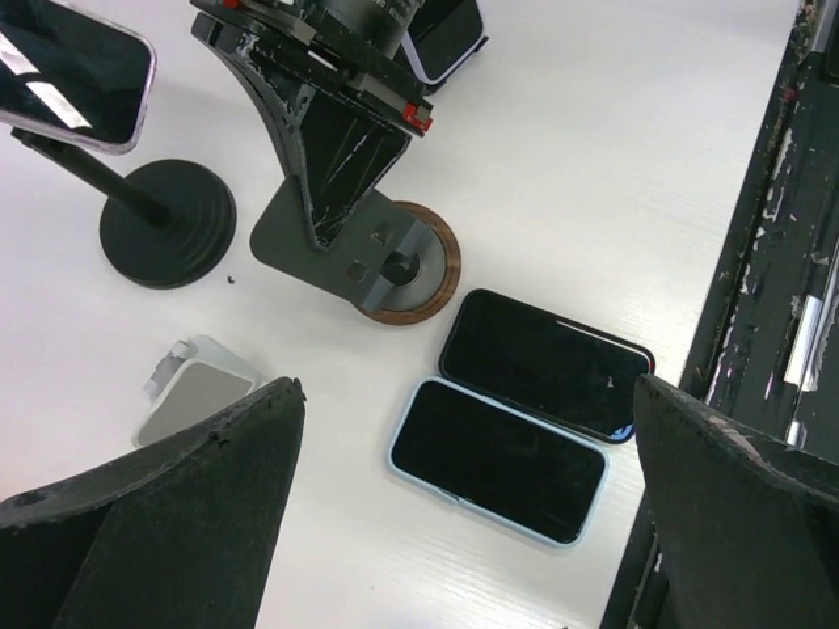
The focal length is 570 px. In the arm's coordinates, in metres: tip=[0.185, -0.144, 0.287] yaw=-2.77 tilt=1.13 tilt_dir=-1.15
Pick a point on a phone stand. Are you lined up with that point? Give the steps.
Phone stand: pixel (369, 248)
Going straight down, the gripper lands at: (509, 432)
Gap right in the picture ~ -0.081 m
Gap up in the picture ~ 0.109 m
Picture right, in the arm's axes = (cos(yaw), sin(yaw)) = (cos(-2.77), sin(-2.77)) = (-0.932, -0.363)
Picture up, in the arm's axes = (-sin(yaw), cos(yaw)) = (0.363, -0.932)
Move = gap right * picture right + gap up * picture up = -0.081 * (-0.932, -0.363) + 0.109 * (0.363, -0.932) = (0.115, -0.072) m
New position = tip + move = (0.185, -0.144) + (0.115, -0.072) = (0.300, -0.216) m
Length of the move = sqrt(0.115**2 + (-0.072)**2) = 0.136 m
Lined up (within 0.02 m)? 0.136 >= 0.02, so no
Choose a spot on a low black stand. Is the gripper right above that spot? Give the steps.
Low black stand: pixel (168, 215)
Going straight down, the gripper lands at: (509, 432)
Gap right in the picture ~ -0.275 m
Gap up in the picture ~ 0.175 m
Picture right, in the arm's axes = (cos(yaw), sin(yaw)) = (cos(-2.77), sin(-2.77)) = (-0.932, -0.363)
Picture up, in the arm's axes = (-sin(yaw), cos(yaw)) = (0.363, -0.932)
Move = gap right * picture right + gap up * picture up = -0.275 * (-0.932, -0.363) + 0.175 * (0.363, -0.932) = (0.320, -0.063) m
New position = tip + move = (0.185, -0.144) + (0.320, -0.063) = (0.505, -0.207) m
Length of the move = sqrt(0.320**2 + (-0.063)**2) = 0.326 m
Lined up (within 0.02 m)? 0.326 >= 0.02, so no
